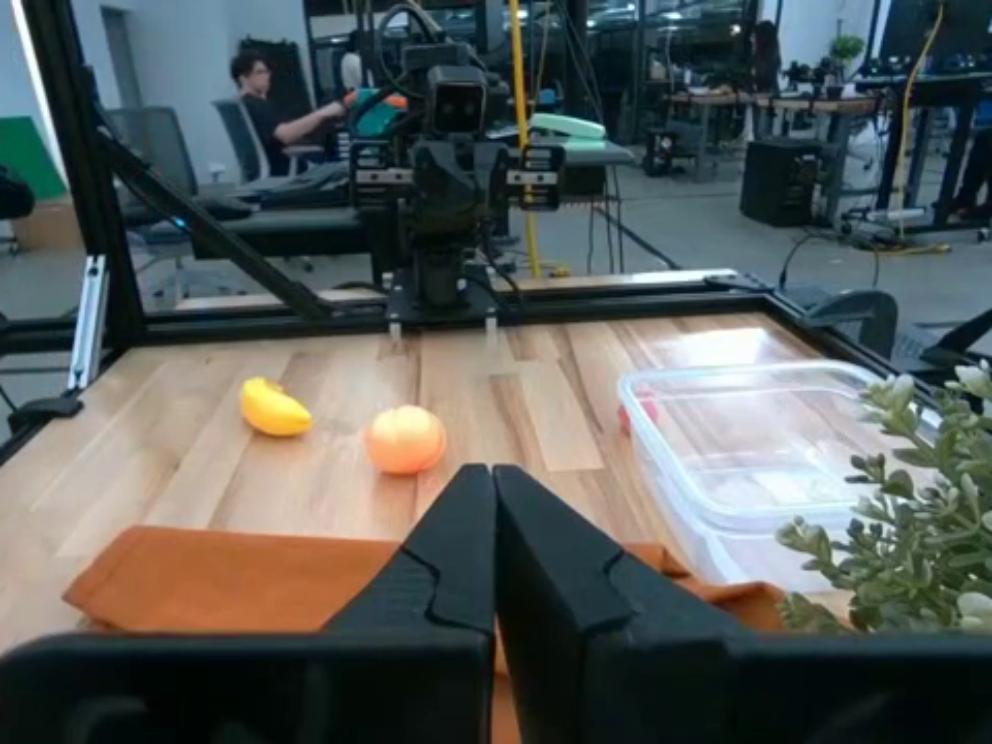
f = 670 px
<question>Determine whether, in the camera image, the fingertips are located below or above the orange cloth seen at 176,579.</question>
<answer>In the camera image, the fingertips are above the orange cloth seen at 176,579.</answer>
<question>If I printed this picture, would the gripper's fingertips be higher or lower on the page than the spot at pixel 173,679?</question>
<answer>The gripper's fingertips are higher in the picture.</answer>
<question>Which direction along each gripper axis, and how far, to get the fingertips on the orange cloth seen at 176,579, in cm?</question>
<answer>In the end effector's own frame, reaching the orange cloth seen at 176,579 takes a move of 15.6 cm left, 18.2 cm down and 21.5 cm forward.</answer>
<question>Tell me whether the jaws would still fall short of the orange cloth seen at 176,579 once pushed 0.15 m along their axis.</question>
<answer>Yes</answer>
